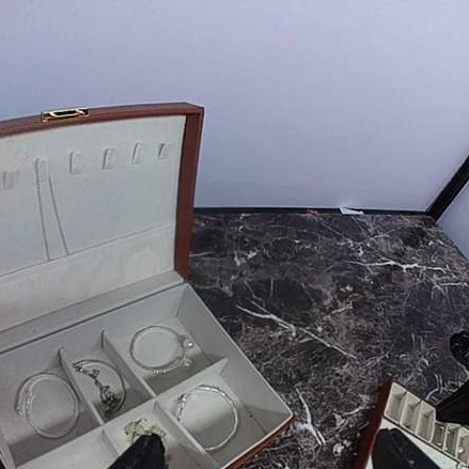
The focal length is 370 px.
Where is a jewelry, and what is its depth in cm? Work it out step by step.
Pixel: (187, 344)
Opposite edges: (132, 337), (191, 363)
Apparent size = sqrt((191 - 132)^2 + (363 - 337)^2) = 64 px
Actual size: about 6.6 cm
Depth = focal length * actual size / apparent size = 370 * 6.6 / 64 = 38.2 cm
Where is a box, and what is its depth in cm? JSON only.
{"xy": [61, 221], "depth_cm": 25.0}
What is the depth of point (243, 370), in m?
0.330
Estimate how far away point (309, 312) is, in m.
0.481
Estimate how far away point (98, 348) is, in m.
0.326
